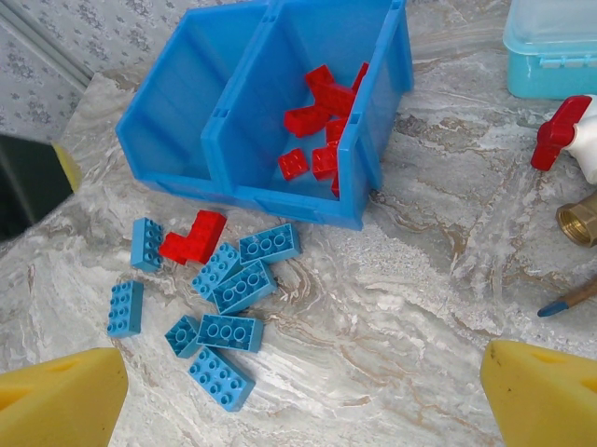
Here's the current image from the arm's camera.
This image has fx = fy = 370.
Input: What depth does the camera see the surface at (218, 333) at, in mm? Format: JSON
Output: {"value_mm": 372}
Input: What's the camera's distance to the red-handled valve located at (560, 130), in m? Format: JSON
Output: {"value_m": 0.306}
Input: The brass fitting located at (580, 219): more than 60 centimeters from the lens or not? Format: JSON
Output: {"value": false}
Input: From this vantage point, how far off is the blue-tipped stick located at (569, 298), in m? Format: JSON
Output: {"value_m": 0.276}
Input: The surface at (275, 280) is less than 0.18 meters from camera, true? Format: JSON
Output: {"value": false}
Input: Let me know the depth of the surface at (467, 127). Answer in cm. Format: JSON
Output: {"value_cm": 38.9}
